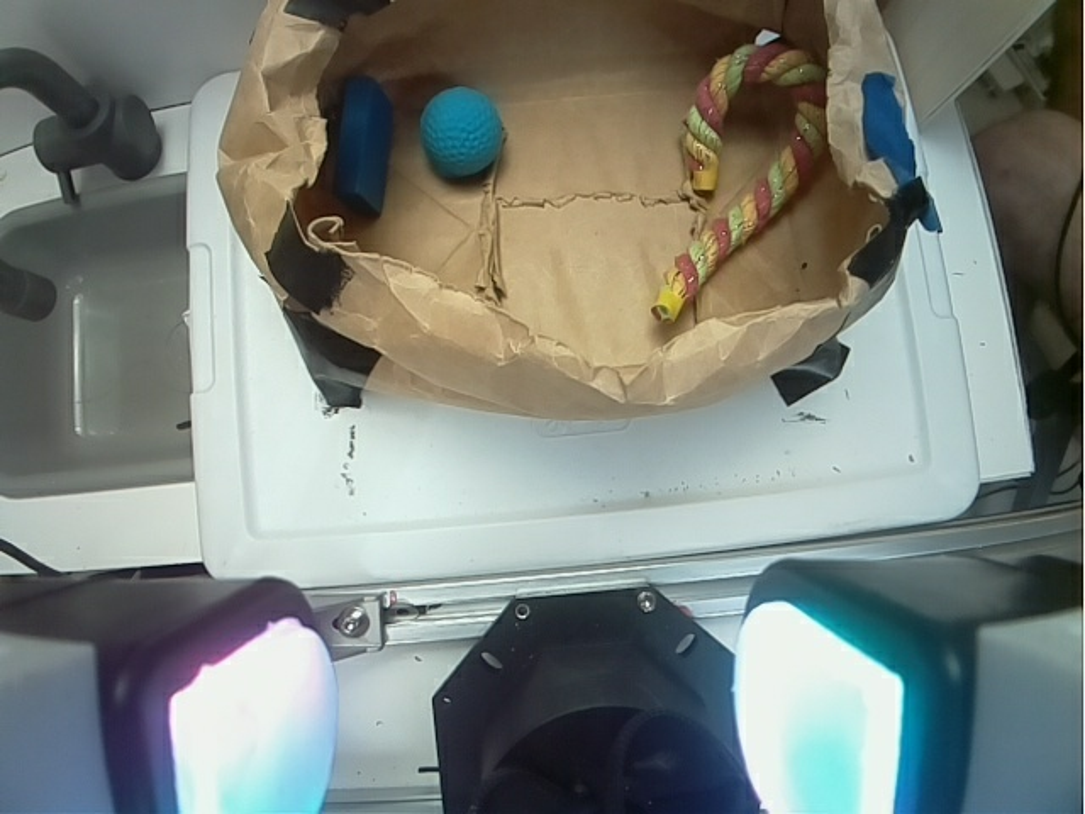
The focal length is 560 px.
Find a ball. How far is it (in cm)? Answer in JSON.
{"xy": [460, 131], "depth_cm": 26.2}
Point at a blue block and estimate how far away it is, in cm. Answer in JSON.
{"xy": [361, 144], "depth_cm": 27.0}
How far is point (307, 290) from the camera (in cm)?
17.4
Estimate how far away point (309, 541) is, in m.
0.282
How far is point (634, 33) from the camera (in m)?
0.287
